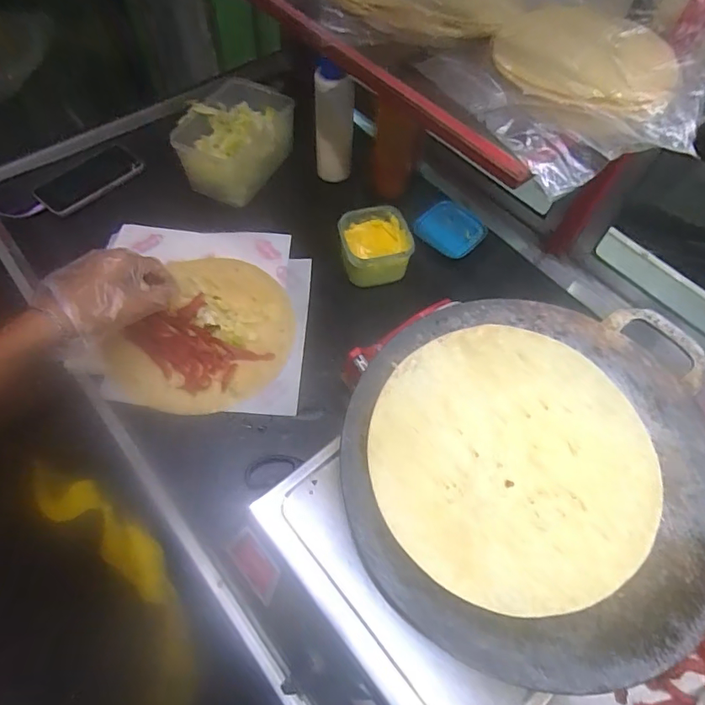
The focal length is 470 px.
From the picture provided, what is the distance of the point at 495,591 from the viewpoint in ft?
1.241

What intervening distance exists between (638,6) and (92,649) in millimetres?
809

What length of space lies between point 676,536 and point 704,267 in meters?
1.076

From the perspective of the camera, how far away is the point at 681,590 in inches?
14.84

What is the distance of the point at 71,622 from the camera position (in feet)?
1.313

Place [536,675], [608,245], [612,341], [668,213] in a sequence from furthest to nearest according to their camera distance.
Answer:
[668,213] → [608,245] → [612,341] → [536,675]

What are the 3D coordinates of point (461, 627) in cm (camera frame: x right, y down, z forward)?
(8.3, 20.9, 36.1)

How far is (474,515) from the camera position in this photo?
411 mm

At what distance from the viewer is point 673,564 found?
39.0cm

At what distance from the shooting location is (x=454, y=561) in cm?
38.9

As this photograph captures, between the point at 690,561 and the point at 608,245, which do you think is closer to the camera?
the point at 690,561

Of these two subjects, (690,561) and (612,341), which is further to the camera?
(612,341)

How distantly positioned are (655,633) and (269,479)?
0.452 m

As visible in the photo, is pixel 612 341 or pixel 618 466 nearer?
pixel 618 466

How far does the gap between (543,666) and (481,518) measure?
0.364ft

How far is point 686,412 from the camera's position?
446 millimetres

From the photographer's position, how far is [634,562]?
392 millimetres

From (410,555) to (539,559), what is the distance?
0.108 metres

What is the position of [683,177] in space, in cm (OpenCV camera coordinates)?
(80.9, -42.8, 115.7)

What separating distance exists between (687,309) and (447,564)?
25.69 inches

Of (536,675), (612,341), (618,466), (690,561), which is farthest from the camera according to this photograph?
(612,341)

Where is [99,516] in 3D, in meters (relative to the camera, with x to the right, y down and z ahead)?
(-0.230, 0.150, 0.431)

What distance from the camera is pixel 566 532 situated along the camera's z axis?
0.410 m
